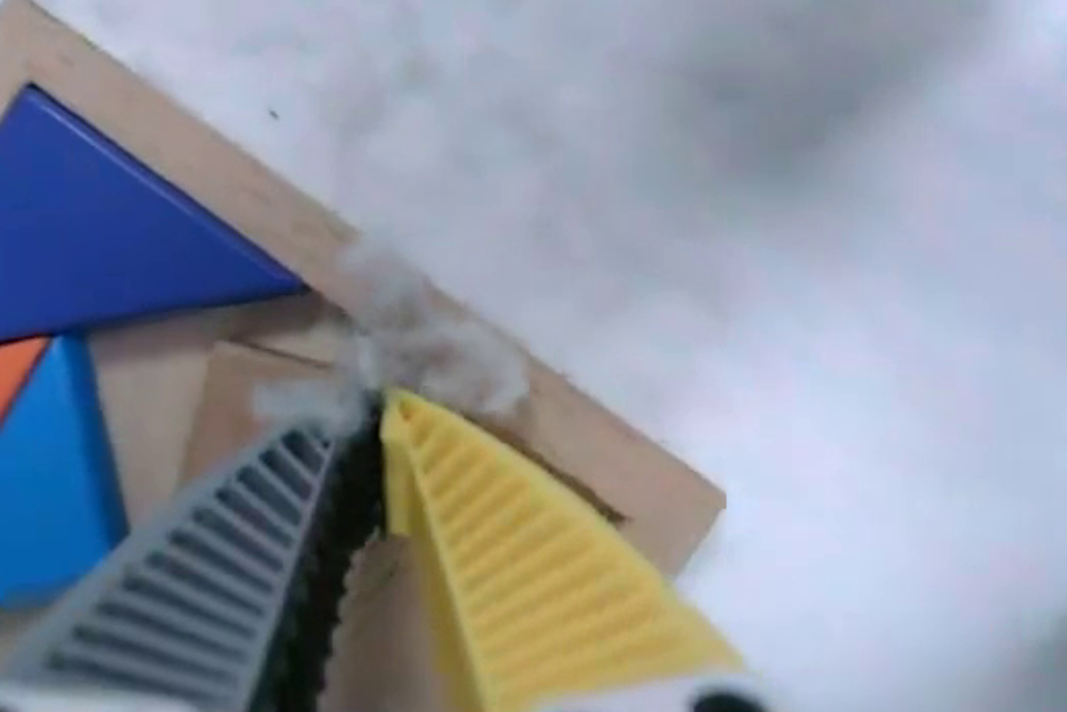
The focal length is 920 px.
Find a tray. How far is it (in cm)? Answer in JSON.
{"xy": [602, 442], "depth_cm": 12.5}
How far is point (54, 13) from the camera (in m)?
0.132
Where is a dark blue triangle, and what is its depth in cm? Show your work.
Position in the image: (42, 236)
Edge pixels: (21, 88), (66, 330)
Size in pixels = sqrt((66 - 21)^2 + (330 - 88)^2) = 246 px
Real size ≈ 3.4 cm
Depth = focal length * real size / size in pixels = 920 * 3.4 / 246 = 12.7 cm
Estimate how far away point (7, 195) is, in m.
0.130
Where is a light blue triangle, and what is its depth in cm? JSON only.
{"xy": [29, 491], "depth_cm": 12.8}
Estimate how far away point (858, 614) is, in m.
0.130
